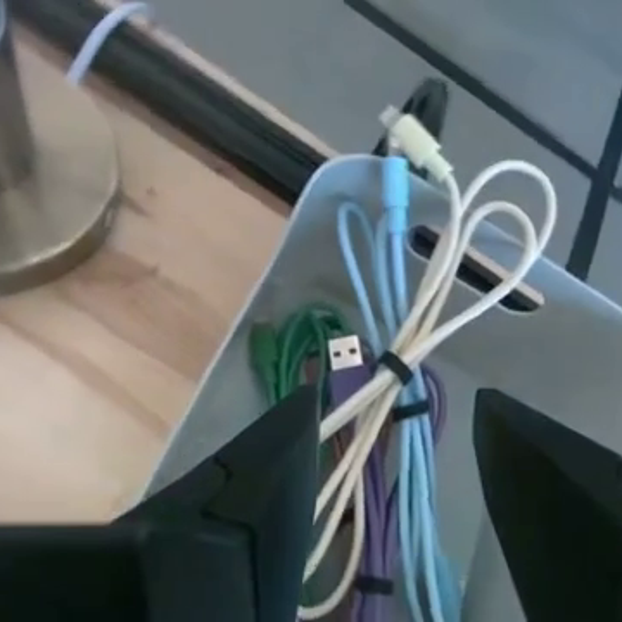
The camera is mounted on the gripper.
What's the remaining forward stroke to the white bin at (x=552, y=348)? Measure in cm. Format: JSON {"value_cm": 10.3}
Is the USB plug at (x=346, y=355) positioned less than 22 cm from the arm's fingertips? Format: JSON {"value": true}
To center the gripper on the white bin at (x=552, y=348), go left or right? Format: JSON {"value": "right"}
